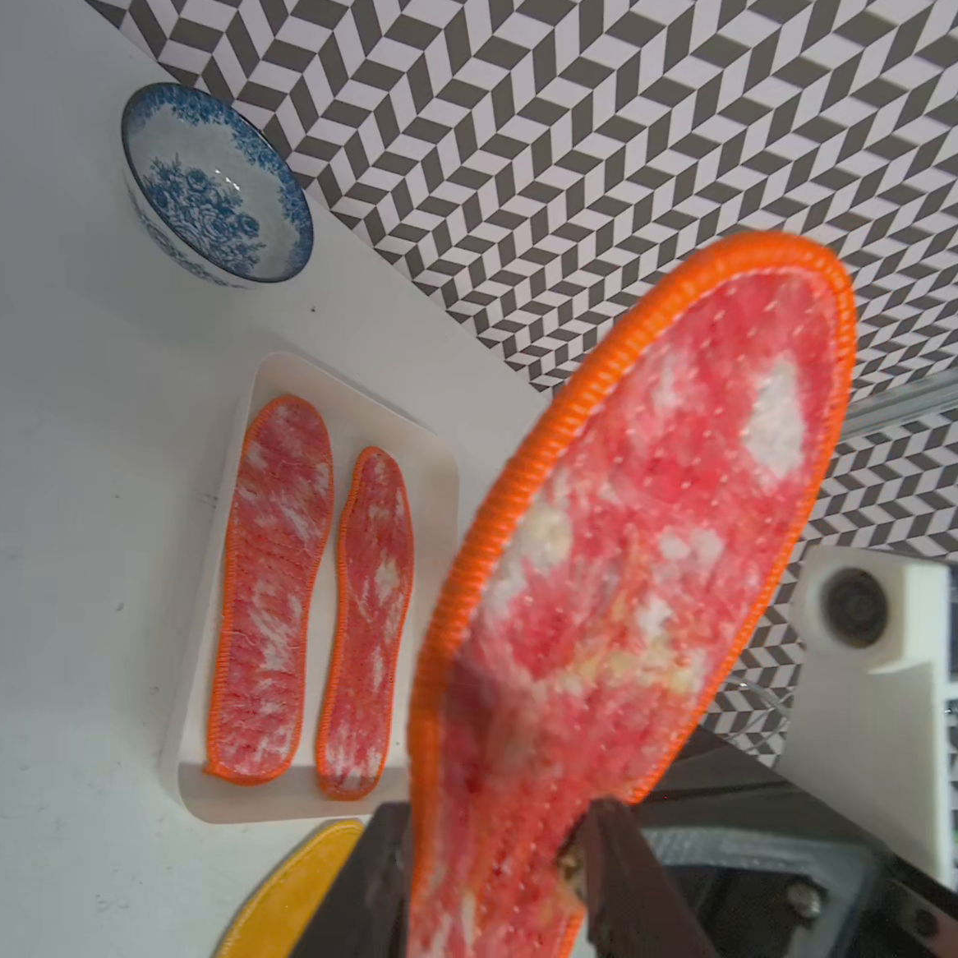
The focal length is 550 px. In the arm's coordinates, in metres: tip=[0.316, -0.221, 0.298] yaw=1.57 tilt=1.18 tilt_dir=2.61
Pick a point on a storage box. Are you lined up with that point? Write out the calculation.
Storage box: pixel (236, 806)
Where the gripper would land if lowered vertically: (467, 807)
Error right in the picture ≈ 0.109 m (as if seen from straight overhead; perspective puts the point's pixel left of the landing spot)
Error up in the picture ≈ -0.008 m
Picture right, in the arm's axes = (cos(yaw), sin(yaw)) = (cos(1.57), sin(1.57)) = (0.001, 1.000)
Picture up, in the arm's axes = (-sin(yaw), cos(yaw)) = (-1.000, 0.001)
Move = error right × picture right + error up × picture up = 0.109 × (0.001, 1.000) + (-0.008) × (-1.000, 0.001) = (0.008, 0.109) m
Target = tip + move = (0.316, -0.221) + (0.008, 0.109) = (0.324, -0.112) m
Distance to move = √(0.008² + 0.109²) = 0.109 m
Lined up (within 0.02 m)? 0.109 ≥ 0.02, so no
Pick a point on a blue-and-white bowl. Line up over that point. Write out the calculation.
Blue-and-white bowl: pixel (218, 185)
Where the gripper would land if lowered vertically: (467, 807)
Error right in the picture ≈ 0.009 m (as if seen from straight overhead; perspective puts the point's pixel left of the landing spot)
Error up in the picture ≈ 0.372 m
Picture right, in the arm's axes = (cos(yaw), sin(yaw)) = (cos(1.57), sin(1.57)) = (0.001, 1.000)
Picture up, in the arm's axes = (-sin(yaw), cos(yaw)) = (-1.000, 0.001)
Move = error right × picture right + error up × picture up = 0.009 × (0.001, 1.000) + 0.372 × (-1.000, 0.001) = (-0.372, 0.009) m
Target = tip + move = (0.316, -0.221) + (-0.372, 0.009) = (-0.056, -0.212) m
Distance to move = √((-0.372)² + 0.009²) = 0.372 m
Lined up already (within 0.02 m)? 0.372 ≥ 0.02, so no
